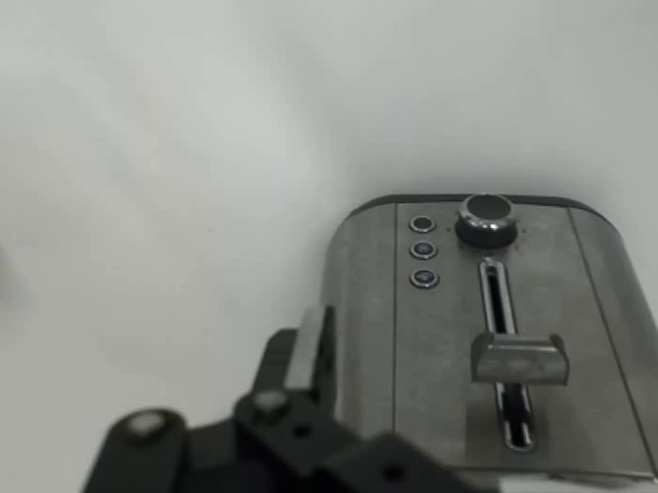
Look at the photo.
- Estimate how far from the lens pixel (x=141, y=448) is. Reply in plain English.
- 4.1 in or so.
- Is pixel (x=635, y=341) nearer than 19 in to the camera or not? True or false?
- True
- Of the two, pixel (x=285, y=134) and pixel (x=369, y=471), which one is farther back? Reply in plain English.
- Pixel (x=285, y=134), I'd say.
- Checking: how far is pixel (x=228, y=162) from pixel (x=369, y=471)? Reply in plain English.
- 10.6 in or so.
- What's the straight distance from pixel (x=7, y=214) over to pixel (x=141, y=448)? Reply in plain English.
- 12.3 in or so.
- Find which of pixel (x=388, y=463) and pixel (x=7, y=214) lies farther from the camera. Reply in plain English.
- pixel (x=7, y=214)
